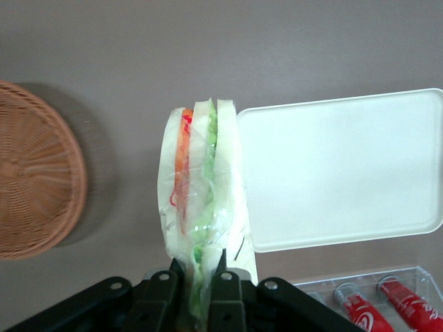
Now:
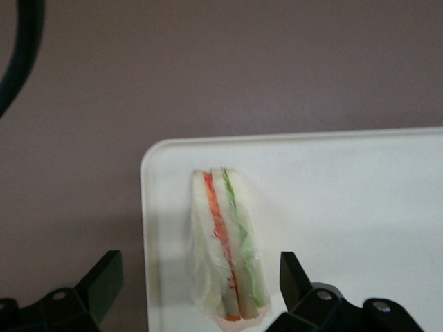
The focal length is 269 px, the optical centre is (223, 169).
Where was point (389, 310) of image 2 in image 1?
on the gripper
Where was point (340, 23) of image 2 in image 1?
[356, 24]
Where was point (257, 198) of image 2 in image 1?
[303, 142]
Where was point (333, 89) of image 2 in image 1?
[351, 70]
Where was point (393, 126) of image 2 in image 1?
[387, 92]
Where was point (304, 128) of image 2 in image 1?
[331, 96]
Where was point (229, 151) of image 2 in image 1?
[286, 114]
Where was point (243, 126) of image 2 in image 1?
[294, 97]
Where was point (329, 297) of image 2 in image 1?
on the gripper
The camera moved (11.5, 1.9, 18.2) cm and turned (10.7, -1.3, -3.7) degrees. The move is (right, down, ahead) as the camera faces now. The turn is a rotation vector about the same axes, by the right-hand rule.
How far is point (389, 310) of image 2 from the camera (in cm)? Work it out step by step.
Same point in image 1: it moves with the camera, so can't triangulate
Depth ≈ 9.2 cm
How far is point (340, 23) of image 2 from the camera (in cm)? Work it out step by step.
Same point in image 1: (356, 24)
Lens distortion: small
Corrected for the turn = (356, 24) rotated by (-10.7, 1.3, 3.7) degrees = (360, 91)
Disparity in y = 91 - 23 = 68 px
Pixels from centre = 91 - 169 = -78 px
Depth = (focal length * move down - pixels from centre * move ahead) / disparity = (269 * 1.9 - (-78) * 18.2) / 68 = (511.1 - (-1419.6)) / 68 = 1930.7 / 68 = 28.4 cm
